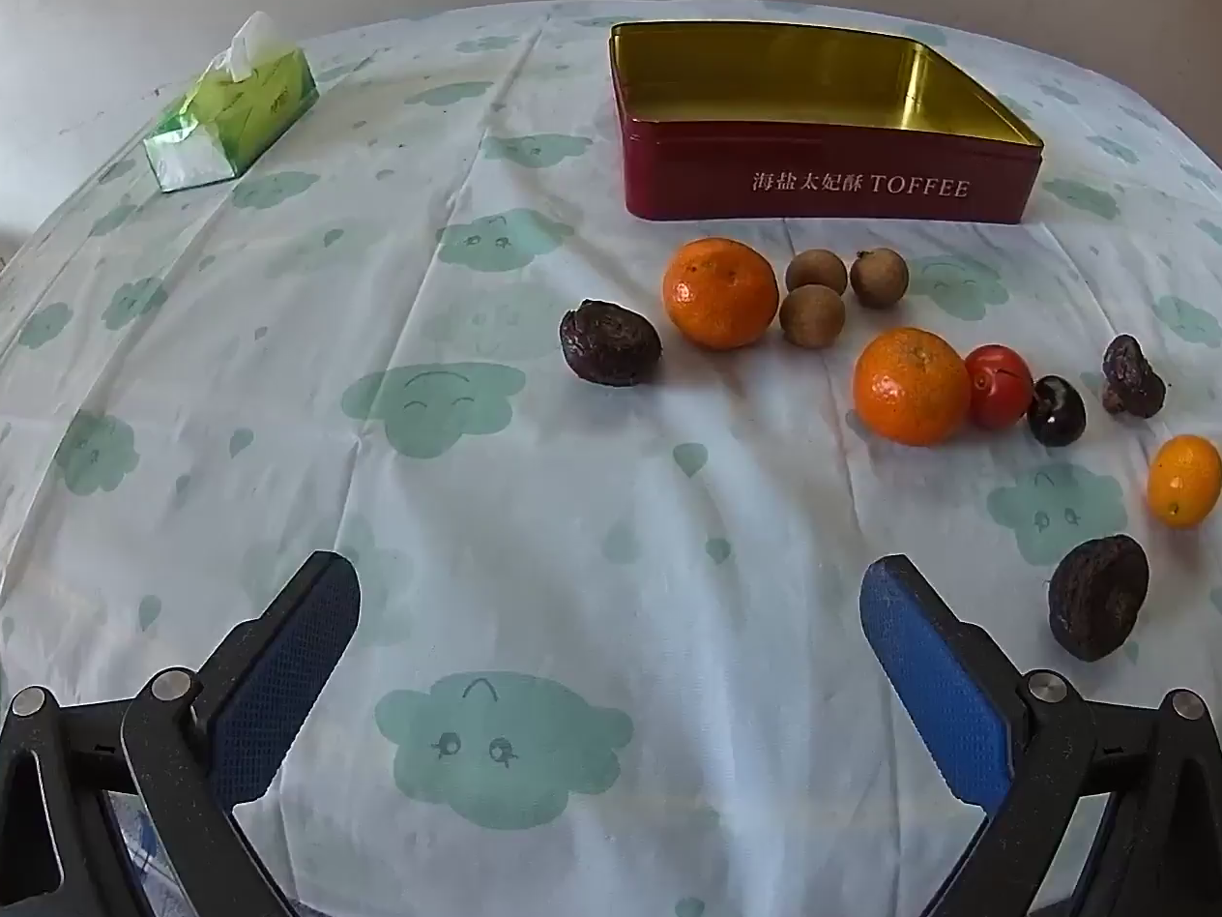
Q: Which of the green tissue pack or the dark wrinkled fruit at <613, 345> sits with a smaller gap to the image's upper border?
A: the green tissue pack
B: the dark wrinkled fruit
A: A
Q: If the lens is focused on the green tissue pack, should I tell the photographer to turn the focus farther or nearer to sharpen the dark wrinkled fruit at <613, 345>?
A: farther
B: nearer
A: B
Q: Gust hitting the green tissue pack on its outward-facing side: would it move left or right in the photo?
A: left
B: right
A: B
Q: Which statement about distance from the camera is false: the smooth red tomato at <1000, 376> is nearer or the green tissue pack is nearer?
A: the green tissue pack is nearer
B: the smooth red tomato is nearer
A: A
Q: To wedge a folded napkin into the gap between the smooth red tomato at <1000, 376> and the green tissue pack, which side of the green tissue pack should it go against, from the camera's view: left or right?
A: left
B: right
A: B
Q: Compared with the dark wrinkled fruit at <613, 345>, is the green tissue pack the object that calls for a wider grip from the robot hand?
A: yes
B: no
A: A
